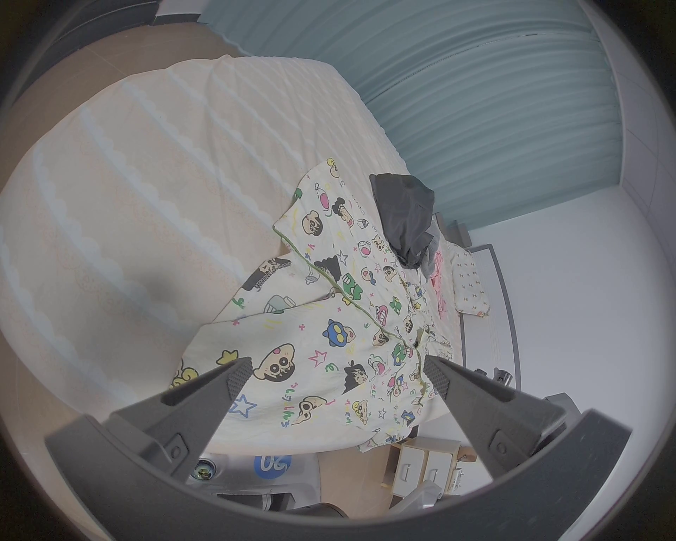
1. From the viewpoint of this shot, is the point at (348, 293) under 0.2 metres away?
No
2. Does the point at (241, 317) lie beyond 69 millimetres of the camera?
Yes
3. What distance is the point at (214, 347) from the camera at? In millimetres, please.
141 millimetres
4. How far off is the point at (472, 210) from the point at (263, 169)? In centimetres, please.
217.6 centimetres
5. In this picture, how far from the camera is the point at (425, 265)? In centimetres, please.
60.2 centimetres
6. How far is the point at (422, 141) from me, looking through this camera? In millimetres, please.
1210 millimetres
